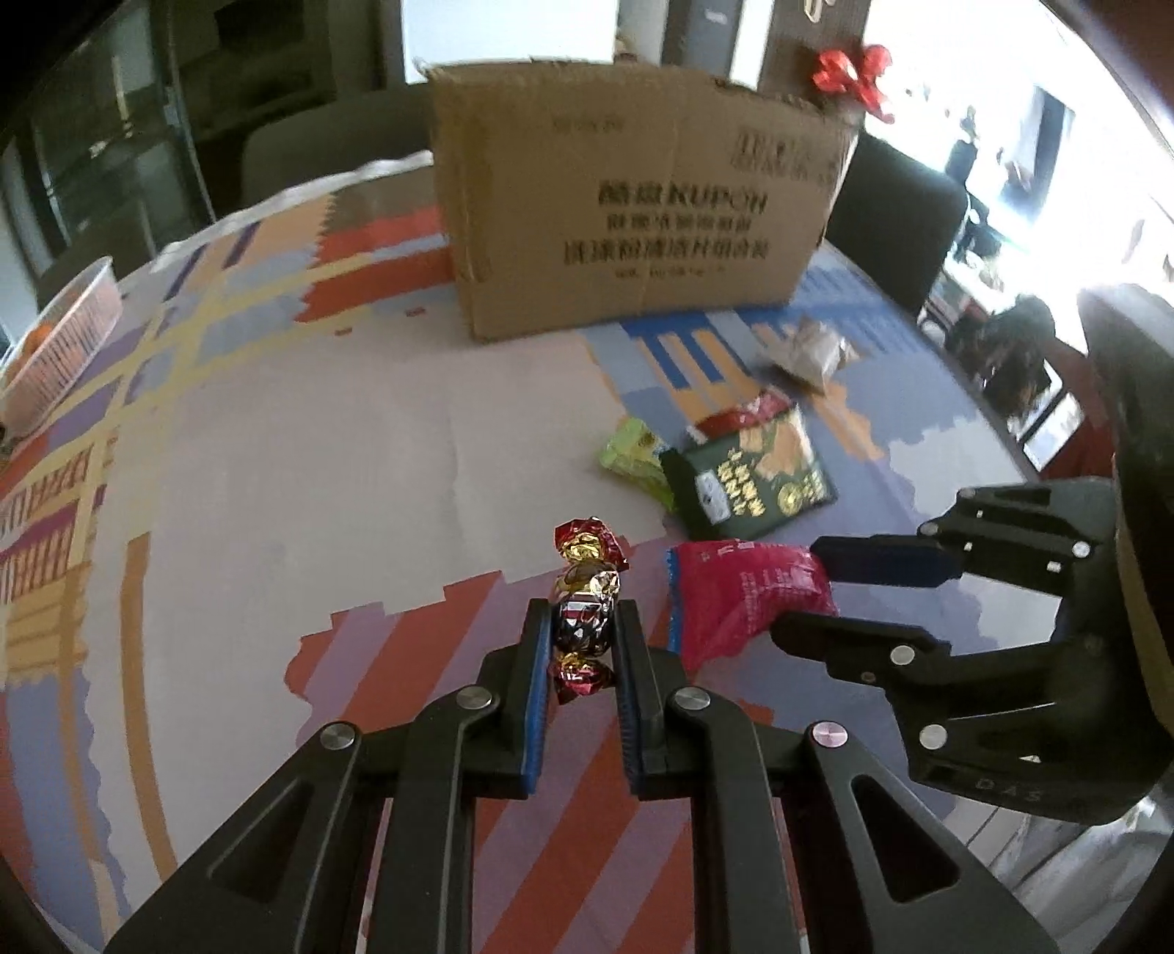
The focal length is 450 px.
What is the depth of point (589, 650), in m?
0.110
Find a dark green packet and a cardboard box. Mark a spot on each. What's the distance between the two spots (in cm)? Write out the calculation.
Dark green packet: pixel (739, 485), depth ~ 18.3 cm
Cardboard box: pixel (596, 190), depth ~ 17.8 cm
Difference in the image plane ~ 15.3 cm
Depth difference = 18.3 - 17.8 = 0.5 cm
Straight-line distance = sqrt(difference in the image plane**2 + depth difference**2) = sqrt(15.3**2 + 0.5**2) = 15.3 cm
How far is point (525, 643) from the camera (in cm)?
9.6
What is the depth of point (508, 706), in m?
0.077
